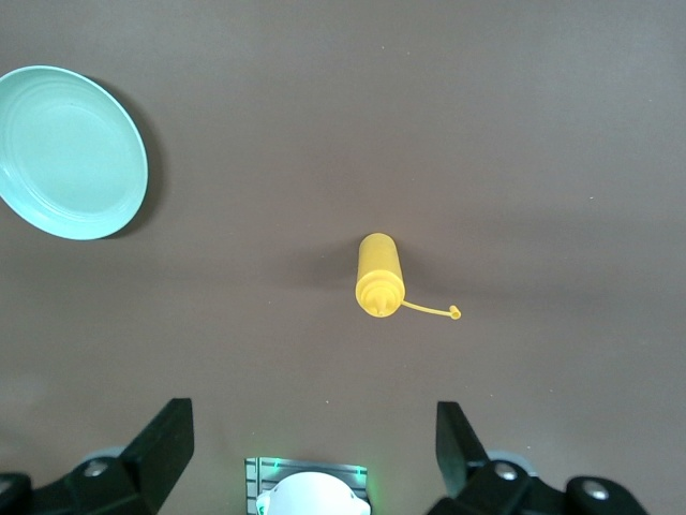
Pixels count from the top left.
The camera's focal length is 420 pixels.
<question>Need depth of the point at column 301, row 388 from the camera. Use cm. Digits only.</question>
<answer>61.4</answer>
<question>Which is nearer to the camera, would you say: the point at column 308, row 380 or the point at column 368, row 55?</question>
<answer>point at column 368, row 55</answer>
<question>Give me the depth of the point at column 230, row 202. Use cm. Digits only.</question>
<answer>52.0</answer>
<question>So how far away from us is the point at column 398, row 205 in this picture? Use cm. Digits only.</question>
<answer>51.2</answer>
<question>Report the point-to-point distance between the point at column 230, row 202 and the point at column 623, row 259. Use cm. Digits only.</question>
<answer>50.2</answer>
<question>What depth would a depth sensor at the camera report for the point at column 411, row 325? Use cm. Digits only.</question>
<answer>56.9</answer>
